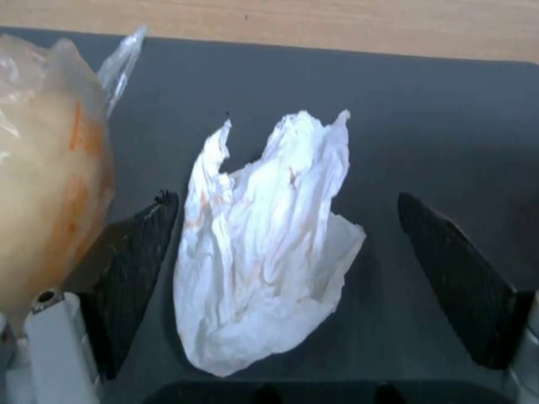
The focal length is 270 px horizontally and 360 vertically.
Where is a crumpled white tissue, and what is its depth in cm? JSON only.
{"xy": [264, 246], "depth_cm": 9.9}
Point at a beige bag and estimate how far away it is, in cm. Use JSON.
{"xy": [51, 186], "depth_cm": 8.9}
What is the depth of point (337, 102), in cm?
18.9
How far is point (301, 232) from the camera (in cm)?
10.0
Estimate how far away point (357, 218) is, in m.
0.15
